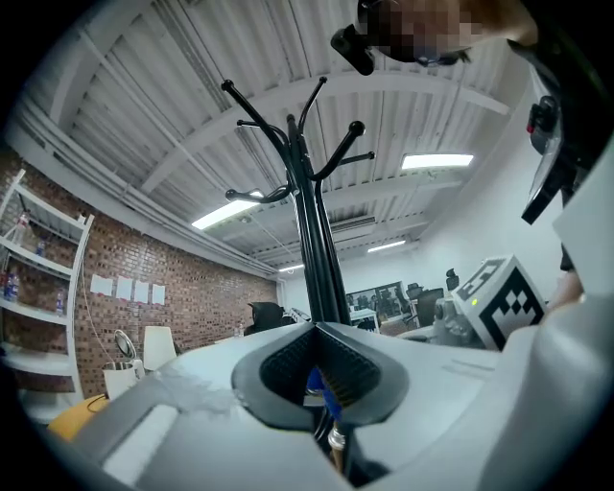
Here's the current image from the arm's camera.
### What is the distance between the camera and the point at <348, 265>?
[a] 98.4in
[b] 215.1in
b

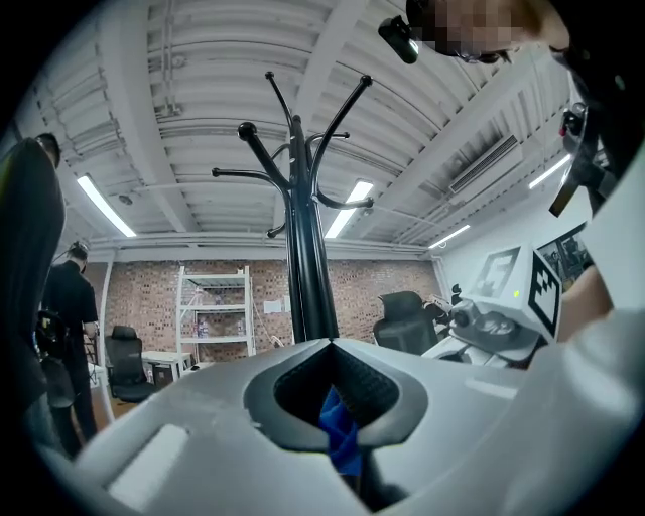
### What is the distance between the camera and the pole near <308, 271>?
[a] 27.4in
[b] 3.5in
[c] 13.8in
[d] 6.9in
d

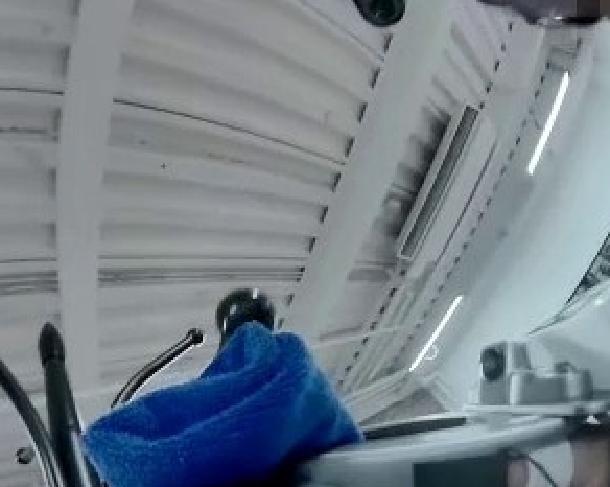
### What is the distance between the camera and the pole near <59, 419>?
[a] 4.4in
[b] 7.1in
b

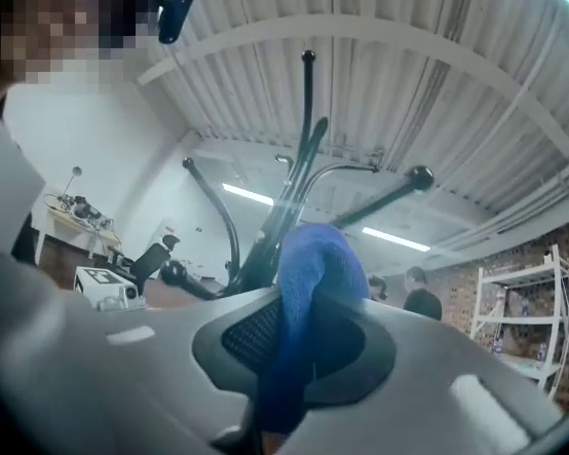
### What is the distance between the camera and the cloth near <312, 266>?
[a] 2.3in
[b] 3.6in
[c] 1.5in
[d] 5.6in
b

